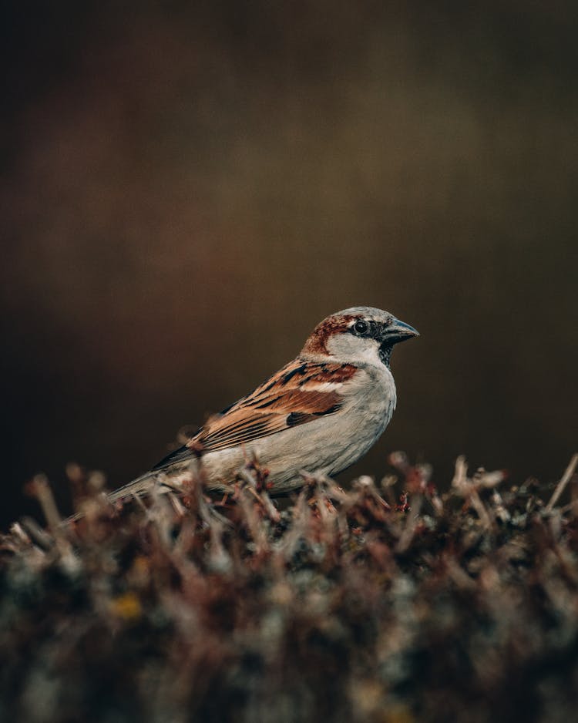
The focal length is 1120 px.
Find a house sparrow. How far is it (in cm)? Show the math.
Position in the image: (299, 410)
Endpoints: (112, 500), (417, 334)
Apparent size = √((417 − 112)² + (500 − 334)²) = 347 px
True size ≈ 13.0 cm
Distance = focal length × true size / apparent size = 1120 × 13.0 / 347 = 42.0 cm
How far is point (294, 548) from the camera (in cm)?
27.4
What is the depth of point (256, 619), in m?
0.251
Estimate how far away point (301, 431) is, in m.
0.413
